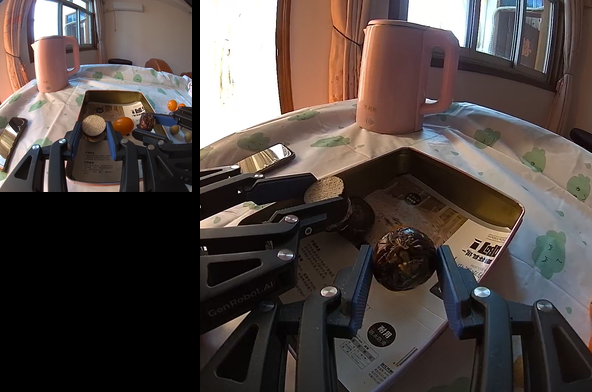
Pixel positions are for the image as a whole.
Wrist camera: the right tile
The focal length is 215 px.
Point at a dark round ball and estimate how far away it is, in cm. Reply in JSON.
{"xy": [403, 258], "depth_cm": 9.9}
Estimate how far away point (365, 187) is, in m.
0.23
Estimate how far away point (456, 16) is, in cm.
99.1
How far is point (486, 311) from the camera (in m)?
0.06
